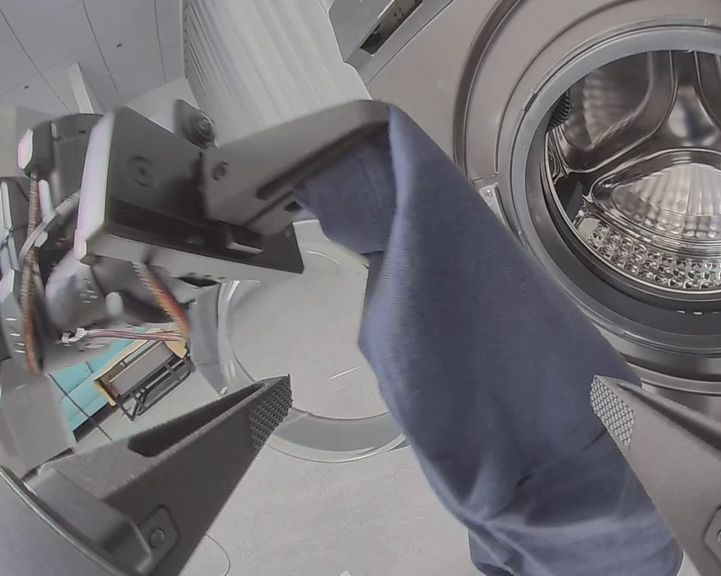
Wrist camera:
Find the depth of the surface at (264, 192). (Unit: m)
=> roughly 0.111 m
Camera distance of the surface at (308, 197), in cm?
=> roughly 11.1 cm
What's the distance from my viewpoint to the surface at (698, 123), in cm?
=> roughly 25.4 cm
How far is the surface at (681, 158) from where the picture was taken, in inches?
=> roughly 12.2 in
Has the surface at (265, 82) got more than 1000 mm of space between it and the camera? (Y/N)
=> Y
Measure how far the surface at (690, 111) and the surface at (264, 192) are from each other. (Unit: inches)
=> roughly 21.4 in
